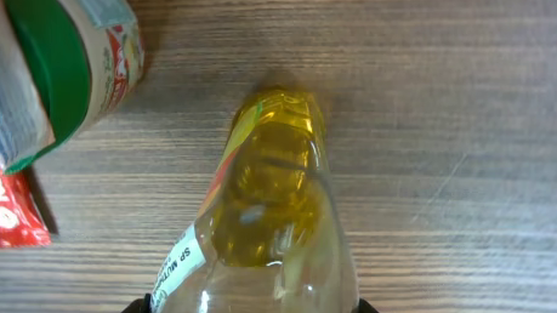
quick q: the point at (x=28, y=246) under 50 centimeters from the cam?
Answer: Yes.
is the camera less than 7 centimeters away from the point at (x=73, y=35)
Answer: No.
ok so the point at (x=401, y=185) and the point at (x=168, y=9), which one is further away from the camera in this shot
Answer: The point at (x=401, y=185).
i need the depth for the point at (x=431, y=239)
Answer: Approximately 22.1 centimeters.
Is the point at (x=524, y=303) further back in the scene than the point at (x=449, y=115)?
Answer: Yes.
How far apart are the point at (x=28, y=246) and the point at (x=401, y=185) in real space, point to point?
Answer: Approximately 22.6 centimeters.
